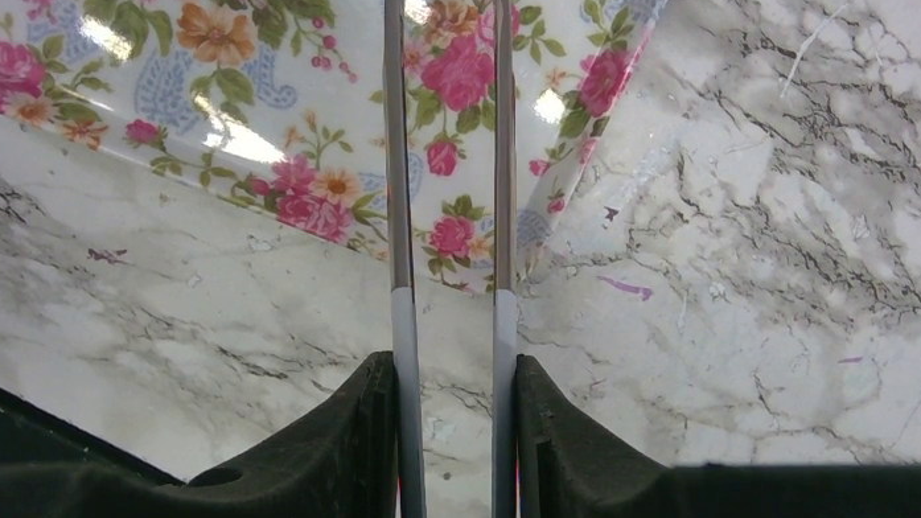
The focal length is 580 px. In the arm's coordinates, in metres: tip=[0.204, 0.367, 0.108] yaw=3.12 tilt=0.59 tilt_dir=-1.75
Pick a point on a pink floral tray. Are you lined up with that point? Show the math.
Pink floral tray: at (205, 73)
Spot straight below the gripper: (445, 288)
Gap right in the picture ≈ -0.082 m
Gap up in the picture ≈ 0.079 m
Picture right, in the arm's axes = (cos(yaw), sin(yaw)) = (cos(3.12), sin(3.12)) = (-1.000, 0.022)
Picture up, in the arm's axes = (-sin(yaw), cos(yaw)) = (-0.022, -1.000)
Move = gap right × picture right + gap up × picture up = -0.082 × (-1.000, 0.022) + 0.079 × (-0.022, -1.000) = (0.080, -0.081) m
New position = tip + move = (0.204, 0.367) + (0.080, -0.081) = (0.284, 0.286) m
Length of the move = √(0.080² + (-0.081)²) = 0.114 m
Lined up (within 0.02 m)? 0.114 ≥ 0.02, so no
